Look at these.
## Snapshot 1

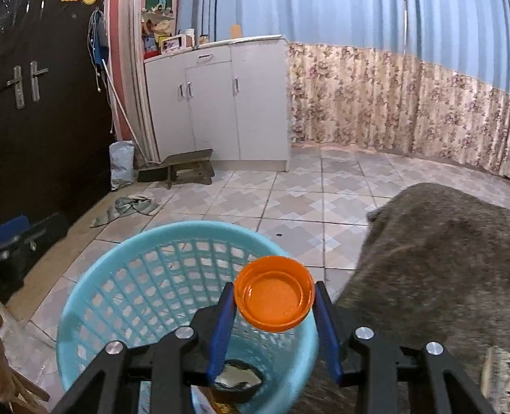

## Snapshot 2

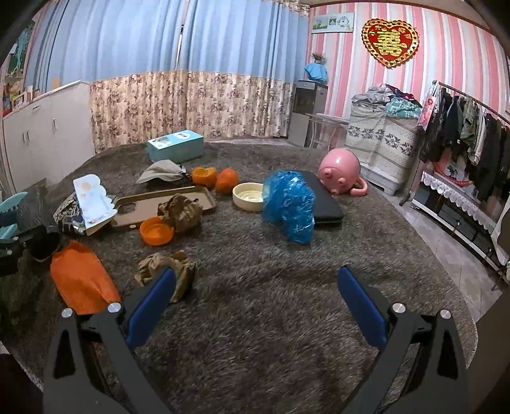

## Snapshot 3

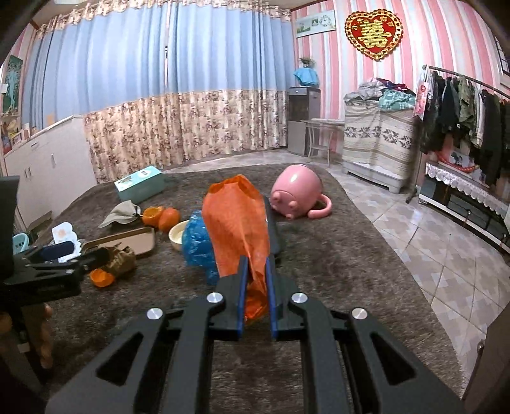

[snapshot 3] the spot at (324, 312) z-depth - 63 millimeters
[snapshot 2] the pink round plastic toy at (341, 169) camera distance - 319 millimeters
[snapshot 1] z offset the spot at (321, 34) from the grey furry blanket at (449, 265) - 1388 millimeters
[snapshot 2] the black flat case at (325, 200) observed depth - 284 millimeters
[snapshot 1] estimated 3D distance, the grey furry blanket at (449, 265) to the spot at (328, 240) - 845 millimeters
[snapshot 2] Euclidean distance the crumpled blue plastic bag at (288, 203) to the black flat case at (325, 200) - 99 millimeters
